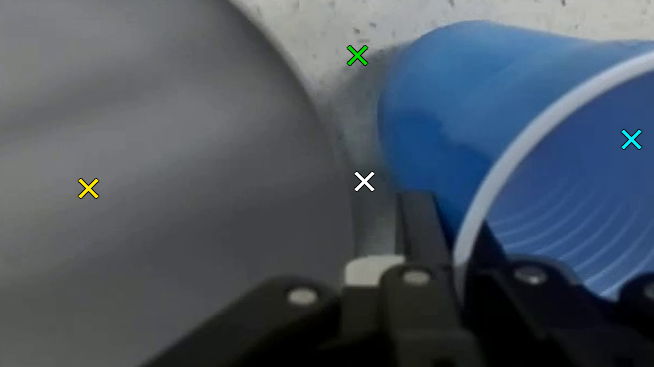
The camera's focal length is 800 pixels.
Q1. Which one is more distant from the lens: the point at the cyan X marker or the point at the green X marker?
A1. The point at the green X marker.

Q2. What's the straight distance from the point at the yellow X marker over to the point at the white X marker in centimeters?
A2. Approximately 9.8 cm.

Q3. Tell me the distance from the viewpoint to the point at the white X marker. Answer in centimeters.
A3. About 29.1 cm.

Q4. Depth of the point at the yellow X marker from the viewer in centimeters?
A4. Depth: 27.2 cm.

